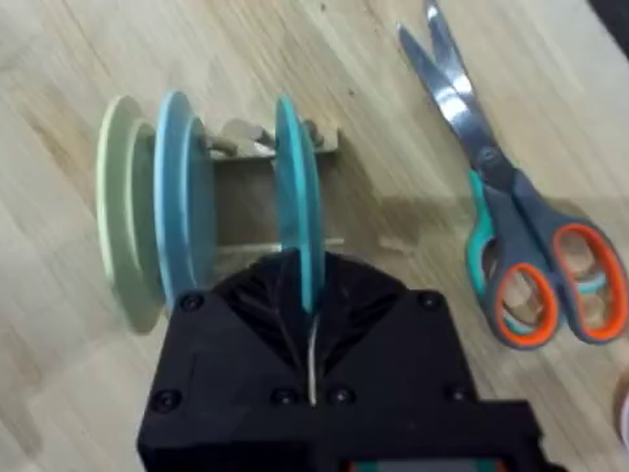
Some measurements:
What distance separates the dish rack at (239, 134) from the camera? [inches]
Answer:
approximately 11 inches
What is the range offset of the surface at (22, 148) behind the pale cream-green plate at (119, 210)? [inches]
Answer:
approximately 4 inches
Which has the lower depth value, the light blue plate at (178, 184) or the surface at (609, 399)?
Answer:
the light blue plate at (178, 184)
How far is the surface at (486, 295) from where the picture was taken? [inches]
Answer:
approximately 11 inches
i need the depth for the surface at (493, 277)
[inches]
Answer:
approximately 11 inches
